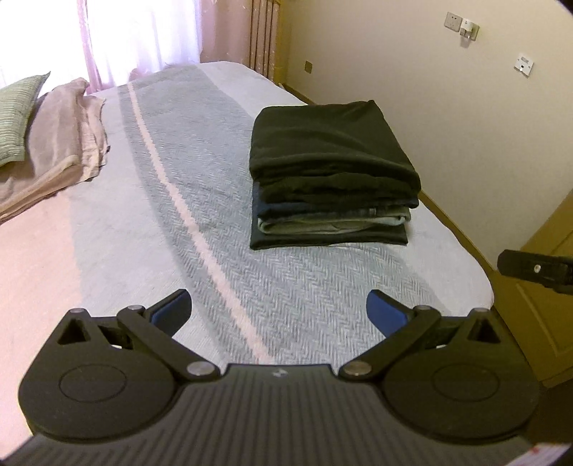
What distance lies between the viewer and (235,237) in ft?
1.697

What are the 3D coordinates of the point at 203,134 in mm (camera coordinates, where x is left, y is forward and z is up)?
(249, 723, 306)

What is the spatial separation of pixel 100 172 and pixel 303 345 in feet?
2.240

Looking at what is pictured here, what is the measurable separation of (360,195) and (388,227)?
0.125 meters

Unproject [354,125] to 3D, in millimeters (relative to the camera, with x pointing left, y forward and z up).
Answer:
(-137, 498, 230)

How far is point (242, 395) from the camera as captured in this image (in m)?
0.053

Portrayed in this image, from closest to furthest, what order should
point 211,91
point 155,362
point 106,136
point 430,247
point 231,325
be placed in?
1. point 155,362
2. point 231,325
3. point 430,247
4. point 106,136
5. point 211,91

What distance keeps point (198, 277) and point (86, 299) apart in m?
0.242

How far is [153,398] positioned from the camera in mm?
48

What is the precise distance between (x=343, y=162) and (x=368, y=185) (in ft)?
0.183

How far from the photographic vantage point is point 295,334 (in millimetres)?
413

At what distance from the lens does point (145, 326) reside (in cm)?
7.8

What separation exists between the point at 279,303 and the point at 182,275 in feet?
0.600

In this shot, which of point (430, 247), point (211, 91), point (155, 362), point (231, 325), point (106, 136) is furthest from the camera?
point (211, 91)

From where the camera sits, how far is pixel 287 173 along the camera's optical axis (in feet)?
1.369

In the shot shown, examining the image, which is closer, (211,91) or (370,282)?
(370,282)

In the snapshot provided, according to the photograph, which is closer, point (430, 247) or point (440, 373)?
point (440, 373)

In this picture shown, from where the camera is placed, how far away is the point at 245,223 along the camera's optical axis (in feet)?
1.769

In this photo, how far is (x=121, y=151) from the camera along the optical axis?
0.663 metres

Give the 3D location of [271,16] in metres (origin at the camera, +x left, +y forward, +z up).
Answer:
(0.120, 1.521, 1.714)

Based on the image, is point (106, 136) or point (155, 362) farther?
point (106, 136)

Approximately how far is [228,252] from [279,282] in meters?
0.114

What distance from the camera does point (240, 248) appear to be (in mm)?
501
